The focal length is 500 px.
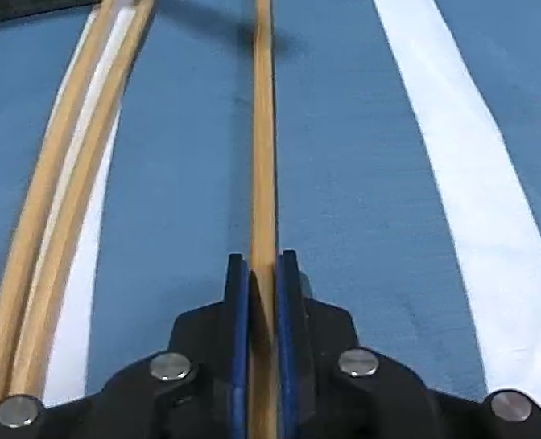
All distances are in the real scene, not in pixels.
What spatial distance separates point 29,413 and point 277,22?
17.8 centimetres

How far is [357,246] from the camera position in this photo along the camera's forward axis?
0.14m

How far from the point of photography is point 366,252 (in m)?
0.14

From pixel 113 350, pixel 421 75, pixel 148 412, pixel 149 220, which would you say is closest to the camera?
pixel 148 412

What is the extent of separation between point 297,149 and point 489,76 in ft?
0.28

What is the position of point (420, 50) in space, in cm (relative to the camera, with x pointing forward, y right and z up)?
(18.3, 6.1, 6.6)

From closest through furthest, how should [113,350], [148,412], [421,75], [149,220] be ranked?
[148,412], [113,350], [149,220], [421,75]

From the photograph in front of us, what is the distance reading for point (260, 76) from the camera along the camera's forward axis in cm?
17.4

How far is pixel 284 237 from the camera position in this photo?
144 millimetres

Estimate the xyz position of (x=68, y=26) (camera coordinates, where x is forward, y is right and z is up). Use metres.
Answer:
(0.206, -0.096, 0.088)

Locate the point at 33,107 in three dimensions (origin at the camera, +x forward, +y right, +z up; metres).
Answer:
(0.179, -0.095, 0.043)

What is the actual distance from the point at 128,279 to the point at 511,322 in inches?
4.31

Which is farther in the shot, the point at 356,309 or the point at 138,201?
the point at 138,201

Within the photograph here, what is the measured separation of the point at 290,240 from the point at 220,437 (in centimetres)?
8.3

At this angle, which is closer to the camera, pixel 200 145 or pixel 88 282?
pixel 88 282

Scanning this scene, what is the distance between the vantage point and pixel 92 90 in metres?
0.18

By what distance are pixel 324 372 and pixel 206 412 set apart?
0.068 feet

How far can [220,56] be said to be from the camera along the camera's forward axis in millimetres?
187

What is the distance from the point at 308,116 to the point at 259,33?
4.6 centimetres

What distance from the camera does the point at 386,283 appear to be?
0.443ft

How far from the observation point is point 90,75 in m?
0.18

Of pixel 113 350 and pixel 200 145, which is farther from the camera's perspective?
pixel 200 145

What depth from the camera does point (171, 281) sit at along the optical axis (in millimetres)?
139
